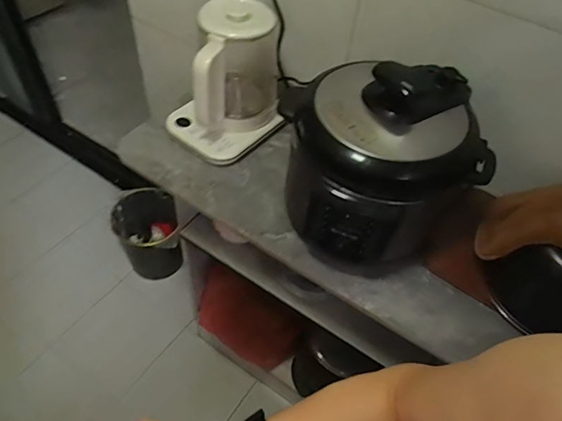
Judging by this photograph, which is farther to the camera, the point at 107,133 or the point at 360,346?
the point at 107,133

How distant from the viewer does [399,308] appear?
27.68 inches

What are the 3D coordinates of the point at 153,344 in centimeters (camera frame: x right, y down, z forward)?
(-43.1, 45.3, 152.2)

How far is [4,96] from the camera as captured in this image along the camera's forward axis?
207.7cm

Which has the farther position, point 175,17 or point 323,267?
point 175,17

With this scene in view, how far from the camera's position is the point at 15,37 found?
1661mm

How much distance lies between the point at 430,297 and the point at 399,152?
26.3 centimetres

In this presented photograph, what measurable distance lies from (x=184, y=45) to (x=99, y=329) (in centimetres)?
98.7

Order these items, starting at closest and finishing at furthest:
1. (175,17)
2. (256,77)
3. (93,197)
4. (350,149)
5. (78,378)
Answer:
(350,149) → (256,77) → (175,17) → (78,378) → (93,197)

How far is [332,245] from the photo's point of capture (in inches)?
26.75

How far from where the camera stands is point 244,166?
35.40 inches

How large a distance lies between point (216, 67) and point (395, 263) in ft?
1.457

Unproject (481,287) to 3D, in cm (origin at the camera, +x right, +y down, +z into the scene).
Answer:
(31.4, 12.0, 70.9)

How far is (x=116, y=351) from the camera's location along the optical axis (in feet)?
5.006

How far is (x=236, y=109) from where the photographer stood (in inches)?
35.81

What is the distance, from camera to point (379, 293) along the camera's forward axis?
0.717m

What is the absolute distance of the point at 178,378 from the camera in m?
1.459

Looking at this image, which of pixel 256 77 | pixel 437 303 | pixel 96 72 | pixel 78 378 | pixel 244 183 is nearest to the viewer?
pixel 437 303

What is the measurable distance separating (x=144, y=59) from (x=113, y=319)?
87.6cm

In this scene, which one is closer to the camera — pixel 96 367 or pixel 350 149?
pixel 350 149

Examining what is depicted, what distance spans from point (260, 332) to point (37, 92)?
142.0 centimetres

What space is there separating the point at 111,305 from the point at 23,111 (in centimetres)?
104.4

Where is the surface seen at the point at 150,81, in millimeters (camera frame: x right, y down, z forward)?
(-364, -360, 1279)
